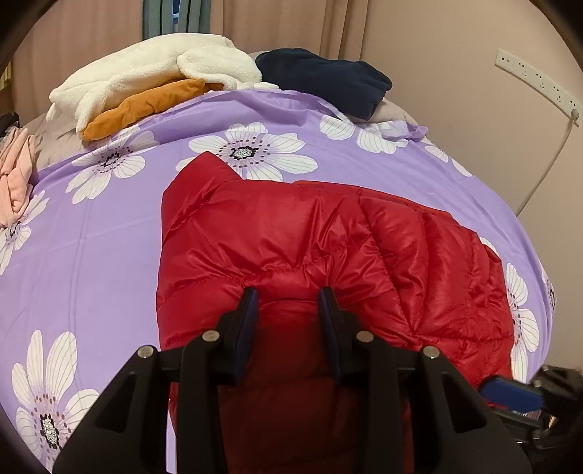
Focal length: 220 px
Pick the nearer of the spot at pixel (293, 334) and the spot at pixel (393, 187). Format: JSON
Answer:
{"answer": "spot at pixel (293, 334)"}
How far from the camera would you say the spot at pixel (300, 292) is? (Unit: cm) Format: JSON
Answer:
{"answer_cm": 11.0}
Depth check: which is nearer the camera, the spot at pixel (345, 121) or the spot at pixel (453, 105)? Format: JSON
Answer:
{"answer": "spot at pixel (345, 121)"}
